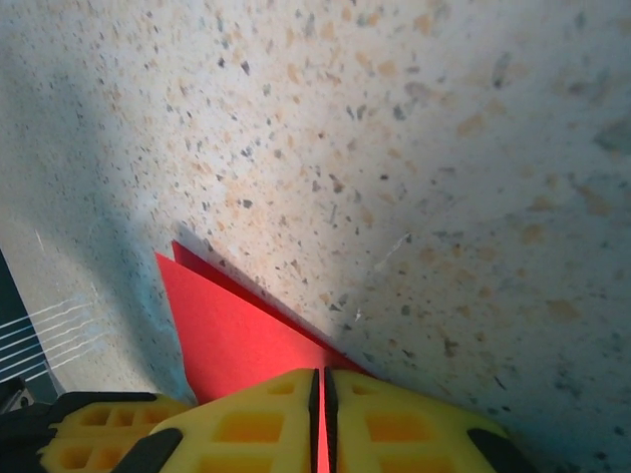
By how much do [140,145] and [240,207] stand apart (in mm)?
53

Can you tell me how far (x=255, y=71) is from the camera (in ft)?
0.262

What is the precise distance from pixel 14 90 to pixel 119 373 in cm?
18.8

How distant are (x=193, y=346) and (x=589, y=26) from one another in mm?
147

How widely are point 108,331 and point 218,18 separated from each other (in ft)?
0.751

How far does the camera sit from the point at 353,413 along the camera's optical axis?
0.067m

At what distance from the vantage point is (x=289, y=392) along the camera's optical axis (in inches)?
2.99

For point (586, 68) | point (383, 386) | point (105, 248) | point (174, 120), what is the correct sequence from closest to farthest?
1. point (586, 68)
2. point (383, 386)
3. point (174, 120)
4. point (105, 248)

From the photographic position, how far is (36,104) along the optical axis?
0.649ft

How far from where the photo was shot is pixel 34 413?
0.158 meters

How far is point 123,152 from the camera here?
0.460 ft

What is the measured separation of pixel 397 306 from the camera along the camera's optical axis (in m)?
0.074

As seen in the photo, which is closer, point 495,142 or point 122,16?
point 495,142

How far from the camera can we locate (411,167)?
62mm

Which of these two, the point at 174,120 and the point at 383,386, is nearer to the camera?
the point at 383,386

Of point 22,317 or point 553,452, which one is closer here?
point 553,452

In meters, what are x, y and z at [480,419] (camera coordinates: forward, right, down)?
(0.064, 0.027, 0.031)

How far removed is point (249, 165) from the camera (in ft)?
0.300

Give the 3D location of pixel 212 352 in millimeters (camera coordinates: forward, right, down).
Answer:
(139, -37, 41)

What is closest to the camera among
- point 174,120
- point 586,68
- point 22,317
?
point 586,68

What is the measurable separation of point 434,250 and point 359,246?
16 millimetres

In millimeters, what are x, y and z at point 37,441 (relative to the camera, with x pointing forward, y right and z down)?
(146, -105, 77)

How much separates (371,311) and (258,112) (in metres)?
0.048
